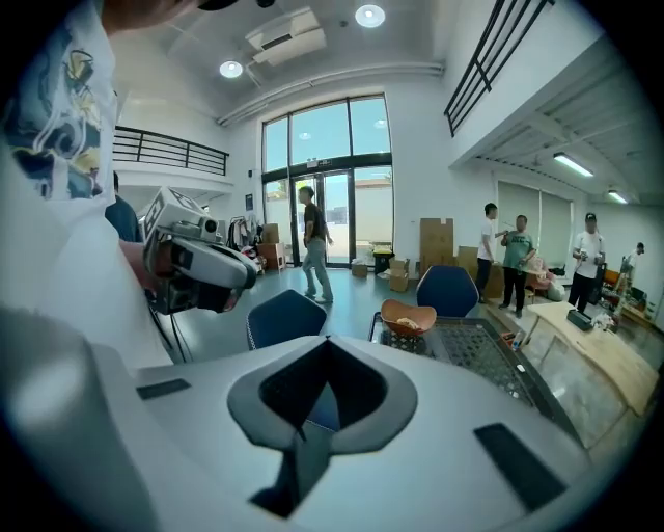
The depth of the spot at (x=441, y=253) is 2.8 metres.
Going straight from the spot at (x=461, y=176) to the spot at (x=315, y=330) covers 4.0 metres.
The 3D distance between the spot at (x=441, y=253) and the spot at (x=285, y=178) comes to 4.3 metres.
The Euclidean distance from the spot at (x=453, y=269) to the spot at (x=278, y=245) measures 3.7 metres.
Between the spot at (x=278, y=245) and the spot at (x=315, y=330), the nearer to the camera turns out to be the spot at (x=315, y=330).
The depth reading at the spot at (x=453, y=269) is 1.0 metres.
